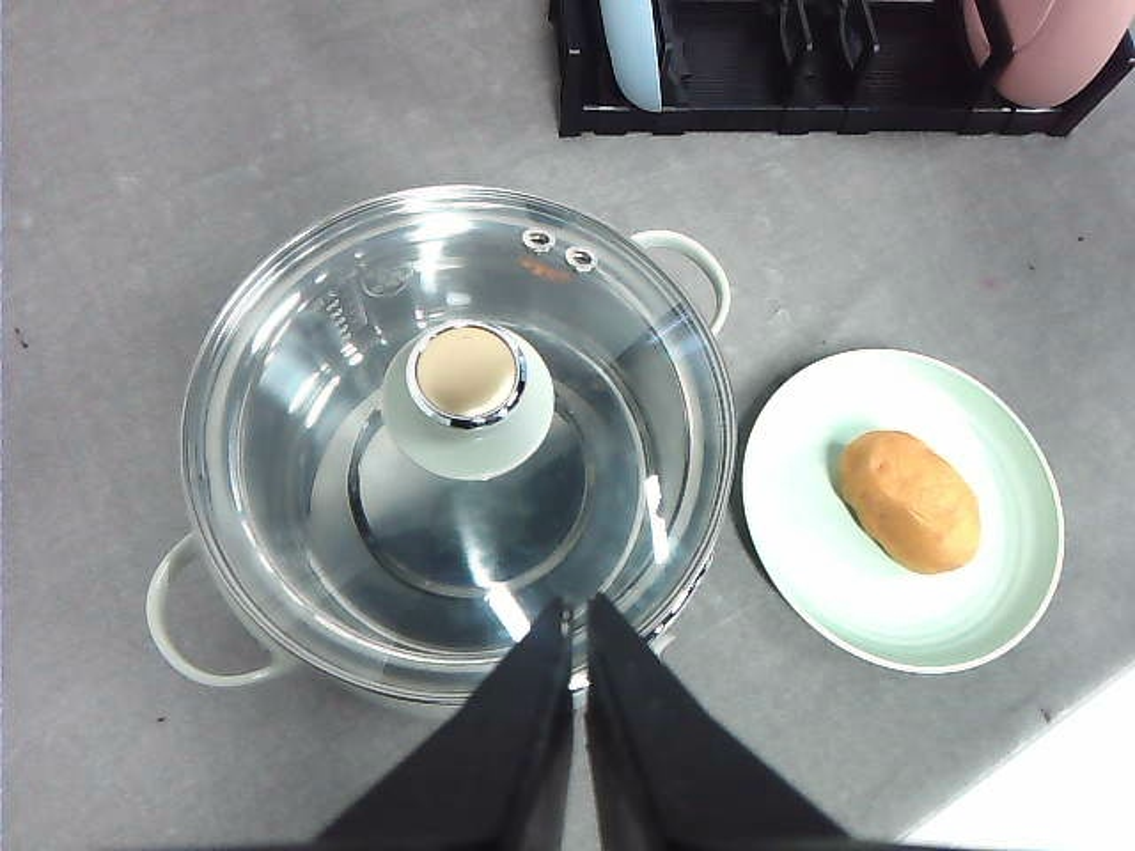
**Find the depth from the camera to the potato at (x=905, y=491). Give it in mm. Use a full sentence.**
From where the picture was taken, the potato at (x=905, y=491) is about 471 mm away.

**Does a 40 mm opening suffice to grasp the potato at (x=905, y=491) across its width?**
no

